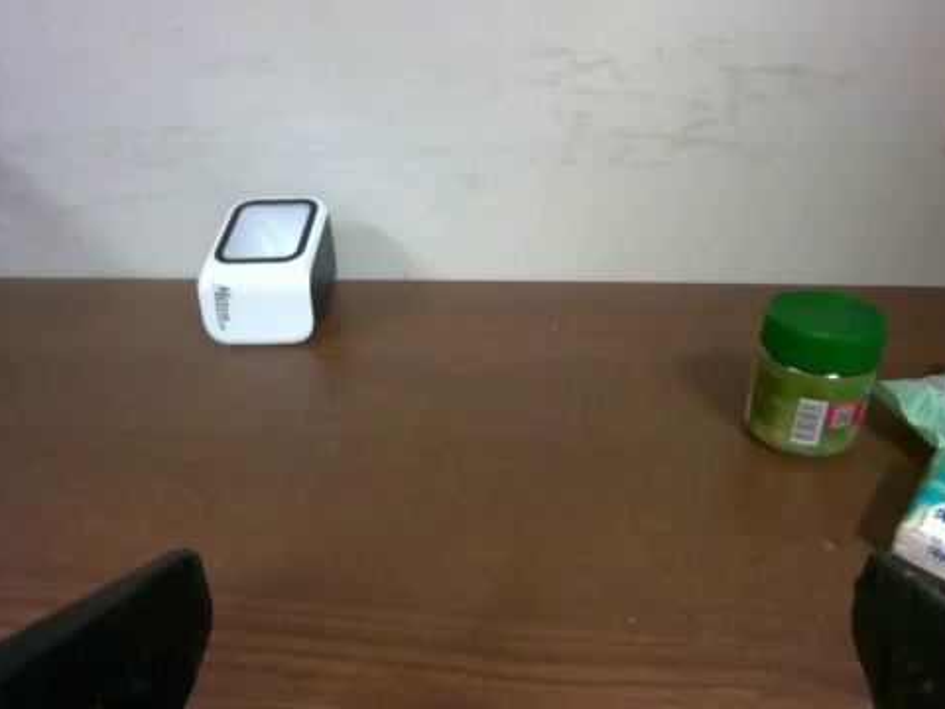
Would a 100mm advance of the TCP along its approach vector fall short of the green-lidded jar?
yep
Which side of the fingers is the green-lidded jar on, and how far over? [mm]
right: 165mm
